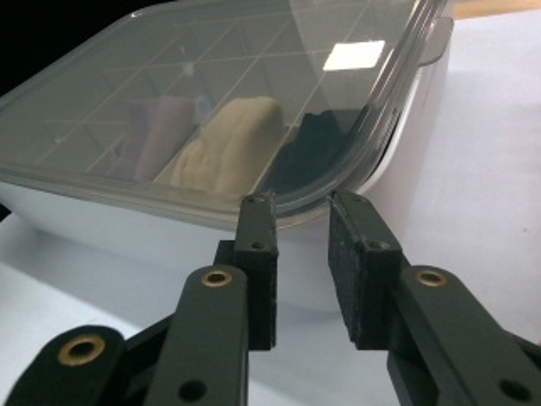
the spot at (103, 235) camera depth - 22.7cm.
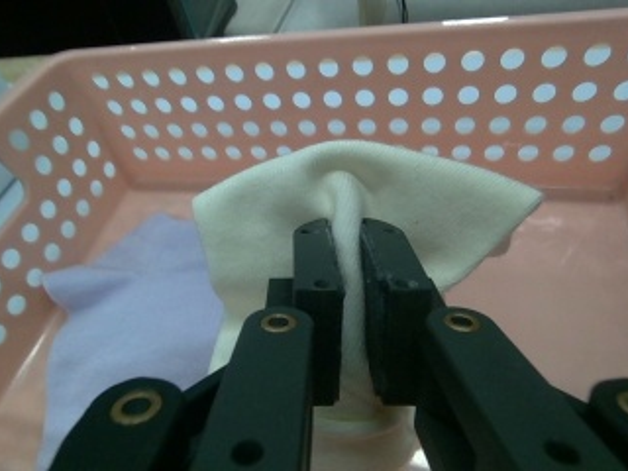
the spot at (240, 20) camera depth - 196.6cm.
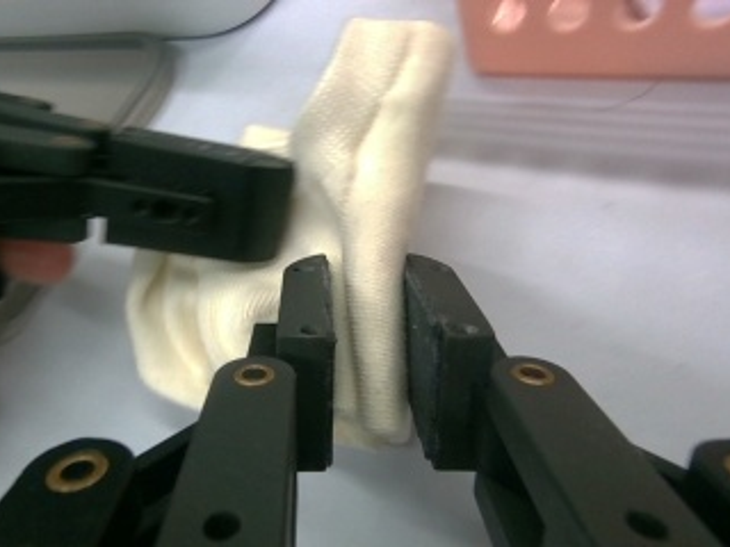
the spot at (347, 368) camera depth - 9.1cm.
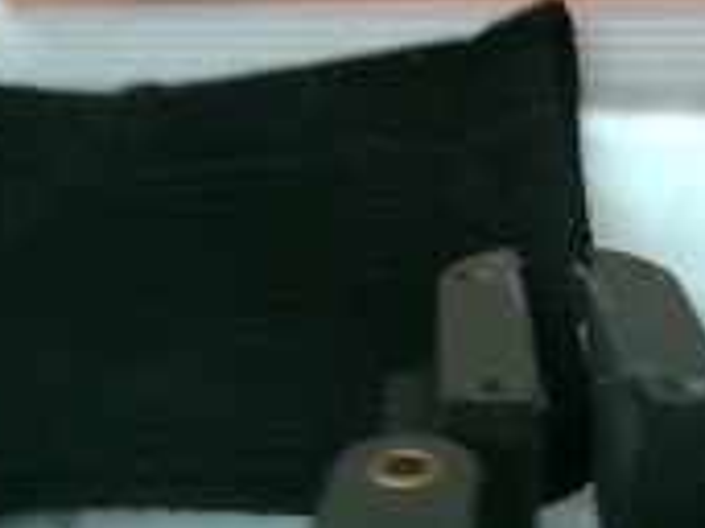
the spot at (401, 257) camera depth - 13.9cm.
